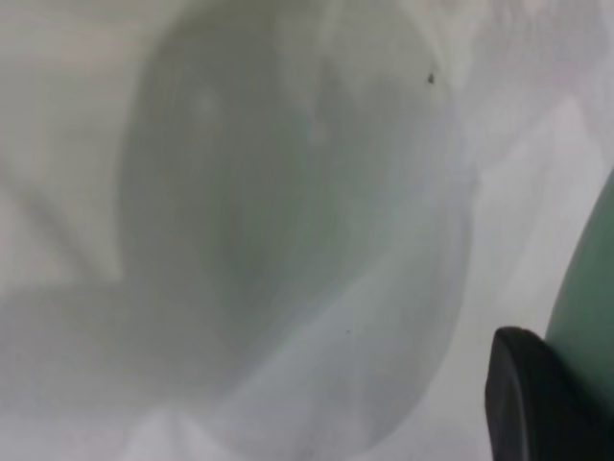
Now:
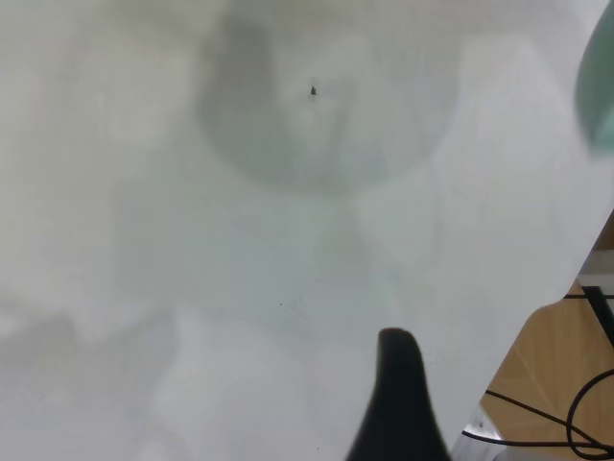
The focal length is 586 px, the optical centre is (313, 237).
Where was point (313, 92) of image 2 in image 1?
[430, 77]
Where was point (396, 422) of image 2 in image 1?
on the gripper
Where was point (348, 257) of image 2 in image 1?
[420, 286]
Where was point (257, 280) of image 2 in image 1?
[329, 297]
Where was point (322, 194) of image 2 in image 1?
[412, 204]
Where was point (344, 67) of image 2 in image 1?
[462, 58]
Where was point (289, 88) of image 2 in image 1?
[408, 65]
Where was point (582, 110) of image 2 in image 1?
out of view
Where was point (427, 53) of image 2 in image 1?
[532, 68]
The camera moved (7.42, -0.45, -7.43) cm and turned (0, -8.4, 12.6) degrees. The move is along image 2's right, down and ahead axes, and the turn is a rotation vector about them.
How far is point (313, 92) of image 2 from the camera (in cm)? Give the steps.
Match in image 1: (430, 77)
Lens distortion: small
With the camera's turn undone = (430, 77) rotated by (0, 8.4, -12.6) degrees = (482, 39)
Shift in x = 482 − 313 = 169 px
Pixels from centre = 482 − 313 = 169 px
Depth = (focal length × move right − pixels from centre × move ahead) / shift = (586 × 7.42 − 169 × (-7.43)) / 169 = (4348.12 − (-1255.67)) / 169 = 5603.79 / 169 = 33.2 cm
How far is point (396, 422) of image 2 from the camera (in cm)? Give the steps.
Match in image 1: it moves with the camera, so can't triangulate
Estimated depth ≈ 9.1 cm
